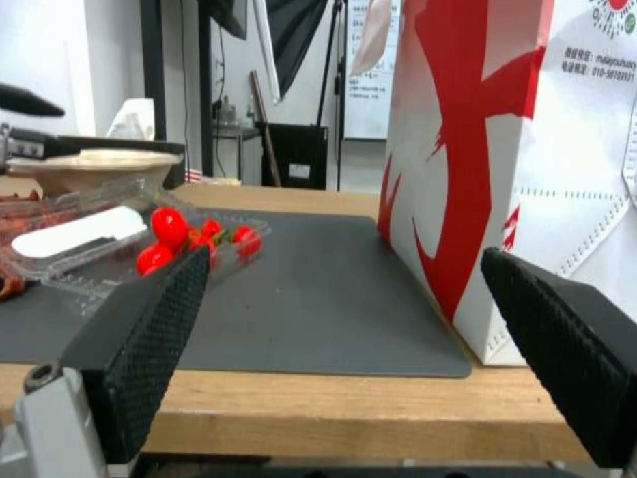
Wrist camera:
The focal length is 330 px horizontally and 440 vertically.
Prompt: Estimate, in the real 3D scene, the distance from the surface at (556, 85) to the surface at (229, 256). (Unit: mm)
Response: 281 millimetres

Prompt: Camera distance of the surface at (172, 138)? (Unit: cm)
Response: 108.3 centimetres

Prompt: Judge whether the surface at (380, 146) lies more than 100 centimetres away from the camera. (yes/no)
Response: yes

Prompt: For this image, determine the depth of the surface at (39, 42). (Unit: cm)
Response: 70.0 centimetres

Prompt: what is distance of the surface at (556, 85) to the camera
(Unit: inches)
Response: 7.8 inches

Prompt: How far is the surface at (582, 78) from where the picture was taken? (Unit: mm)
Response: 202 millimetres

